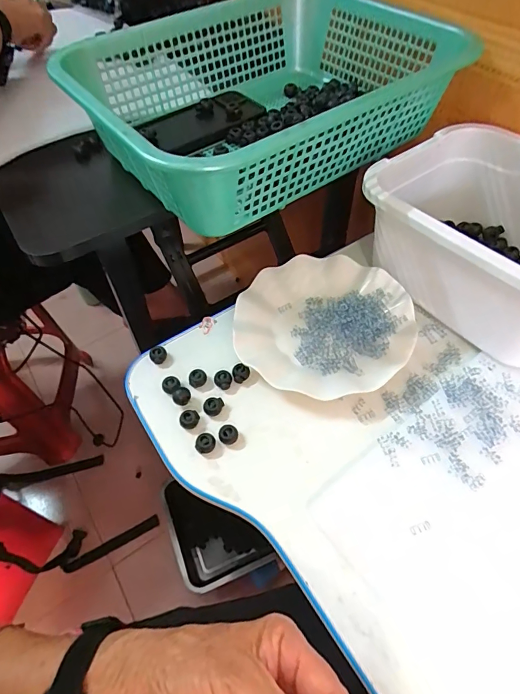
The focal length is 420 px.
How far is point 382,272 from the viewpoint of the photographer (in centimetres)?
47.6

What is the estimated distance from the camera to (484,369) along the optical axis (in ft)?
1.38

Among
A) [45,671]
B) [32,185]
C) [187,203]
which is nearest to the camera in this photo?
[45,671]

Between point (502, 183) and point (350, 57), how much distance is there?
10.78 inches

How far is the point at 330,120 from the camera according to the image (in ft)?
1.17

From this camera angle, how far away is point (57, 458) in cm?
104.0

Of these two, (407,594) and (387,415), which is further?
(387,415)

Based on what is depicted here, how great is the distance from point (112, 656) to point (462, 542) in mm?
258

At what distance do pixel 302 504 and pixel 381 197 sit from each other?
11.60 inches

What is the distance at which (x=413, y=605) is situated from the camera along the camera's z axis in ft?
1.03

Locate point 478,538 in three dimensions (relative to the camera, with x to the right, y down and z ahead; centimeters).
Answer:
(16.9, 14.8, 33.4)

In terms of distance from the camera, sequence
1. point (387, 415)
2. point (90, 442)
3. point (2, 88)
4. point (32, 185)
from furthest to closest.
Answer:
point (90, 442)
point (2, 88)
point (32, 185)
point (387, 415)

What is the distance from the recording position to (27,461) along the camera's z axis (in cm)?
101.2

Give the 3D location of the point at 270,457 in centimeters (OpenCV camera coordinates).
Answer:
(0.9, 10.0, 38.3)

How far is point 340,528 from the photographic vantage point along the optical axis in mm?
347

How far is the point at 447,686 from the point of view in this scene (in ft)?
0.95

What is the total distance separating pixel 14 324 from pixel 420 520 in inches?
30.23

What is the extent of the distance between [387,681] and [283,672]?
0.11m

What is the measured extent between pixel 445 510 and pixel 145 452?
33.85 inches

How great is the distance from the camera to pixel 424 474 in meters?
0.36

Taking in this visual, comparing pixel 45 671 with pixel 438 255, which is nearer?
pixel 45 671

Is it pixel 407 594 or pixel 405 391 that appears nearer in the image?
pixel 407 594

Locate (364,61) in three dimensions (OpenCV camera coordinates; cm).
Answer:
(14.1, -38.6, 56.0)
